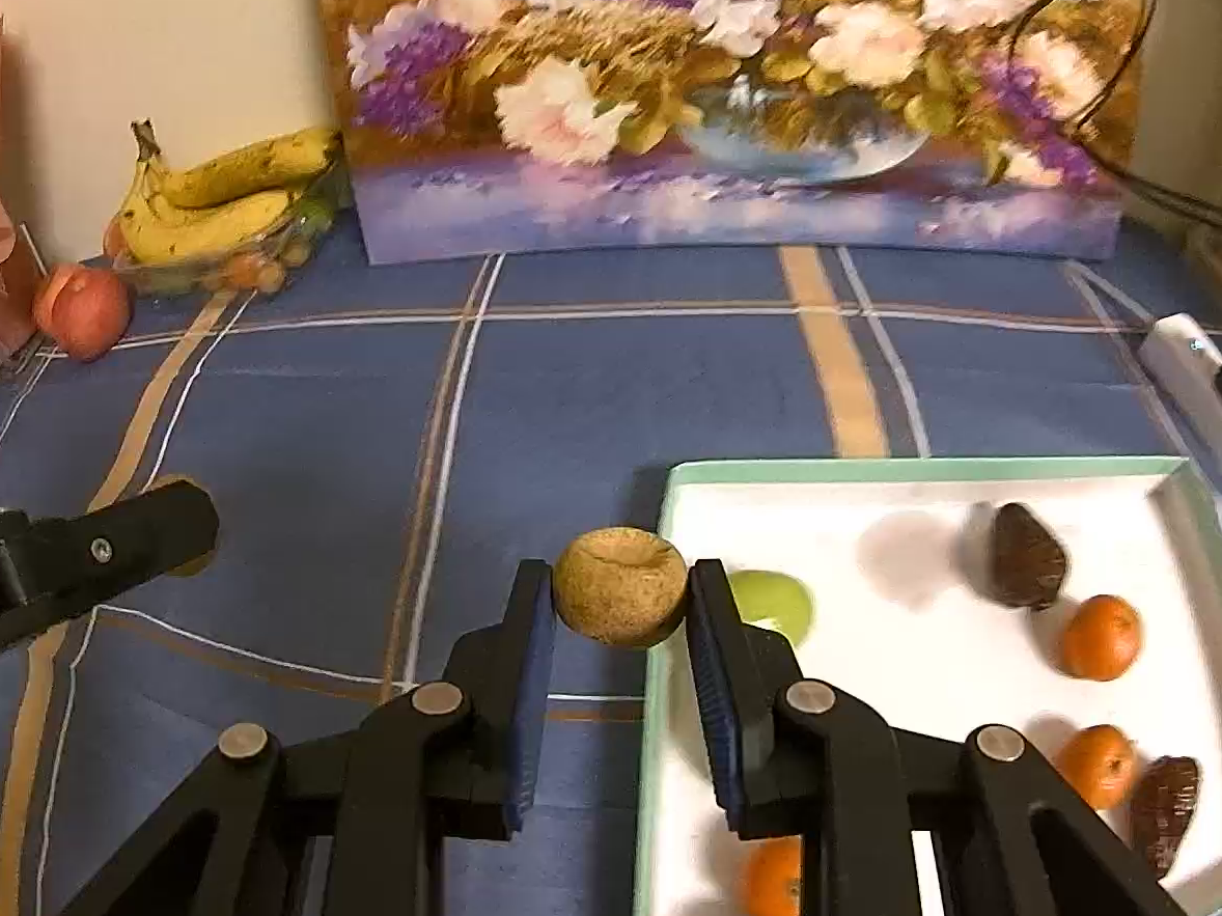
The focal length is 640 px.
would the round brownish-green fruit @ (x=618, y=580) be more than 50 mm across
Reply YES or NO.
NO
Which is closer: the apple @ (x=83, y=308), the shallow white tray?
shallow white tray
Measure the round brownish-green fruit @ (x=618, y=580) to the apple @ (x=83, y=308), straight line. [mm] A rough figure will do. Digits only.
514
